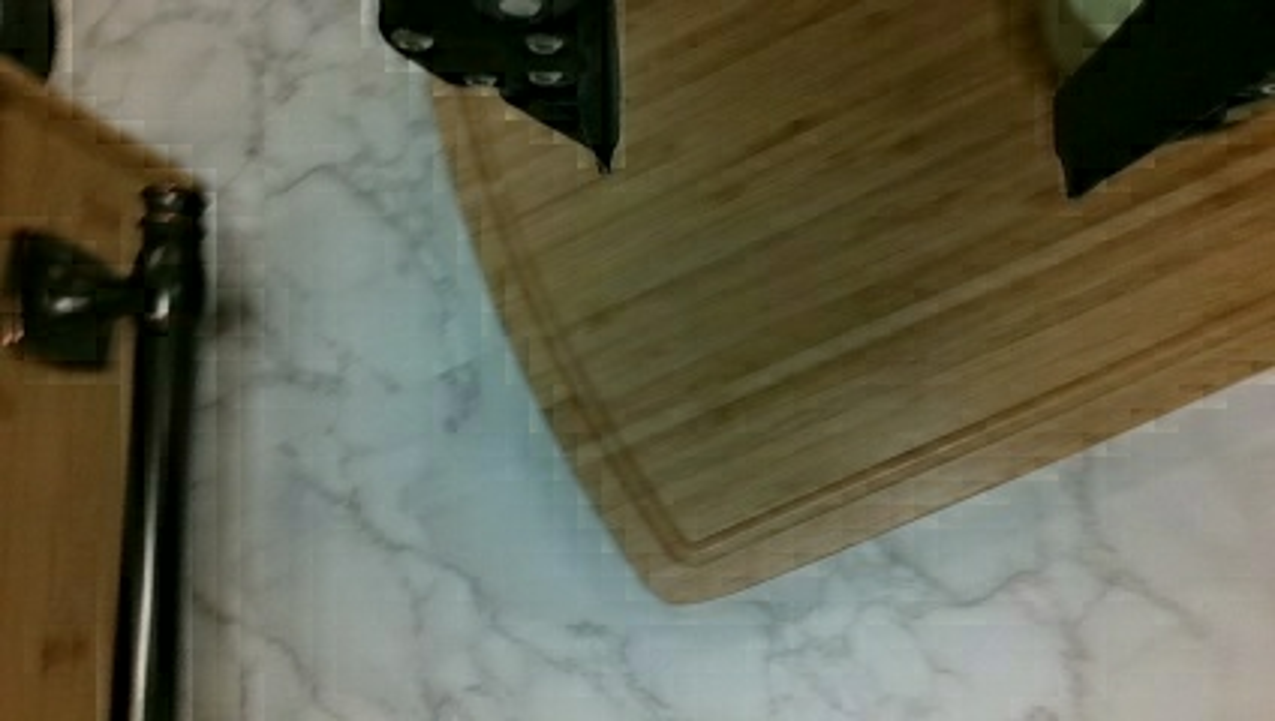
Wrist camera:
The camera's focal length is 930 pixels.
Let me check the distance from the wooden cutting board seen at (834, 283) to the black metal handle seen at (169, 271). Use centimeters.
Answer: Measured point to point, the wooden cutting board seen at (834, 283) and the black metal handle seen at (169, 271) are 26.2 cm apart.
